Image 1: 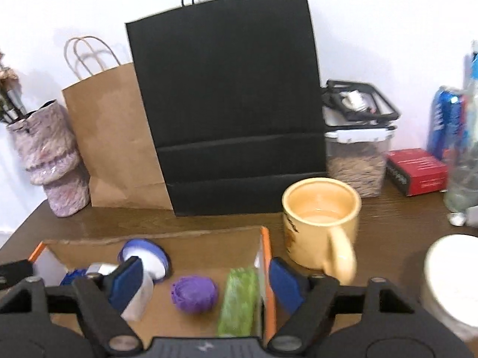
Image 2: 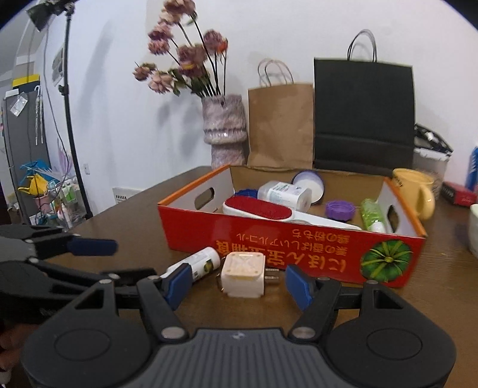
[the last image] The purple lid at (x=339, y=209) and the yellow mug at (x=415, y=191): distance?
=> 164 millimeters.
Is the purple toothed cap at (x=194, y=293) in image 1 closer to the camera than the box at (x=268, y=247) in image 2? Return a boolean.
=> False
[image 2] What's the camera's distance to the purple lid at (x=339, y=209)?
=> 348 millimeters.
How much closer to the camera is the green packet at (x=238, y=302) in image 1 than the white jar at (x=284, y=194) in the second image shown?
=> 93 millimeters.
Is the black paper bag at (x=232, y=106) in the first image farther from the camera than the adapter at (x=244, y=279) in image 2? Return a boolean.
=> True
